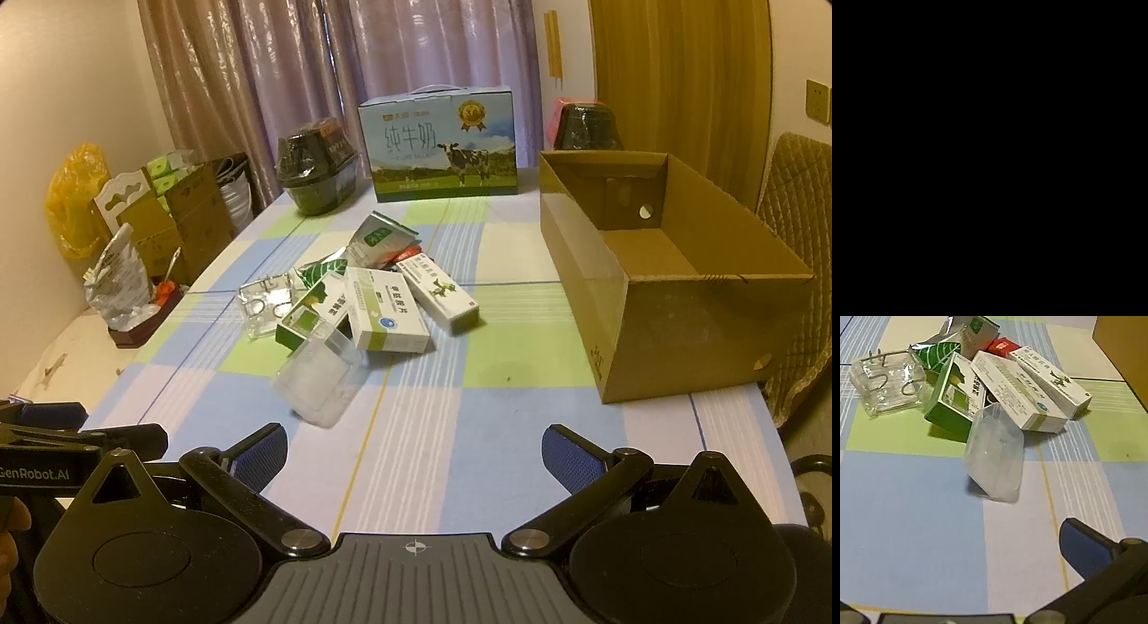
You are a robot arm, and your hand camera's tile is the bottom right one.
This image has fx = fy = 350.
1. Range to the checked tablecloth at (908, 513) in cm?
31.6 centimetres
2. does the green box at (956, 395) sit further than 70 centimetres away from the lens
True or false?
false
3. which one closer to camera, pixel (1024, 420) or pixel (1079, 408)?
pixel (1024, 420)
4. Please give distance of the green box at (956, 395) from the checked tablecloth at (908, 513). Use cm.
14.3 centimetres
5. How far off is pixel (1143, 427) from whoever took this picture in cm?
46.0 centimetres
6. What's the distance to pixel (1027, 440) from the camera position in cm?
40.5 centimetres
